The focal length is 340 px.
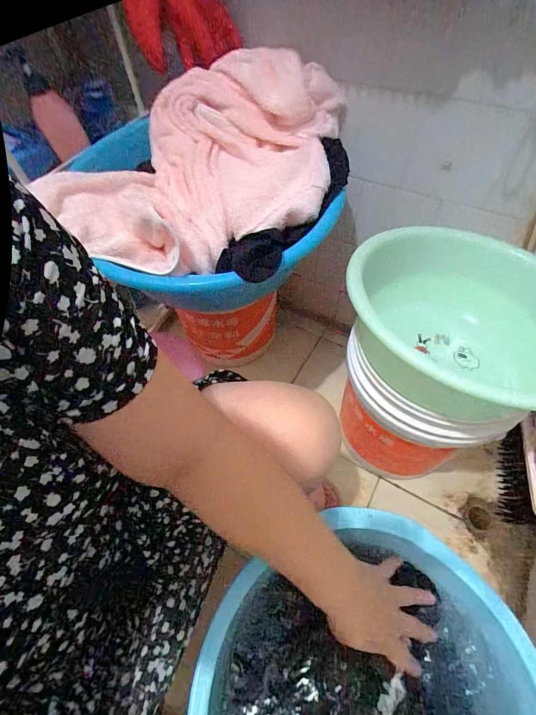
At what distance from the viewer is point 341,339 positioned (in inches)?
40.08

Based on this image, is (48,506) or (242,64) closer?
(48,506)

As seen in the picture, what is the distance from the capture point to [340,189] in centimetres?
53.3

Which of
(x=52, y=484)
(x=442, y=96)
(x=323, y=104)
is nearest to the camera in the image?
(x=52, y=484)

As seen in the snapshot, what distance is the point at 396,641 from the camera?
14.13 inches

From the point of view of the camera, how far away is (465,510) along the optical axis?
751 mm

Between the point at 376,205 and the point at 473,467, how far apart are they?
63.1 centimetres

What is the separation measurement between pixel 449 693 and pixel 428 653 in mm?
36

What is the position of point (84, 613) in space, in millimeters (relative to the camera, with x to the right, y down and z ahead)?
(-175, 245, 327)

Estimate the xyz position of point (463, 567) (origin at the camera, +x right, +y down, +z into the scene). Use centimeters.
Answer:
(22.3, 24.0, 39.0)

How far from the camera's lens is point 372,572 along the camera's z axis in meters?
0.377

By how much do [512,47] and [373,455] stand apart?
72.3cm

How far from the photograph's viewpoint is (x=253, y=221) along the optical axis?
1.744 ft

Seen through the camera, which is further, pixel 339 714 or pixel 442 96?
pixel 442 96

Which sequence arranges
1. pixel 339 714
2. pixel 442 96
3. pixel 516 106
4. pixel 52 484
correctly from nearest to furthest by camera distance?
pixel 52 484 → pixel 339 714 → pixel 516 106 → pixel 442 96

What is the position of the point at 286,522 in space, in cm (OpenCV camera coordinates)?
(1.7, 15.5, 32.2)

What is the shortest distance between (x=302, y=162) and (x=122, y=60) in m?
0.428

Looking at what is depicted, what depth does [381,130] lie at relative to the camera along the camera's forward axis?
1.997 feet

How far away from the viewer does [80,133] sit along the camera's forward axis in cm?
63.4

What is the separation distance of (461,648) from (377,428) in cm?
31.7

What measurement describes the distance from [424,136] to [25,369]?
26.16 inches

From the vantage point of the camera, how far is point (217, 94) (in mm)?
570
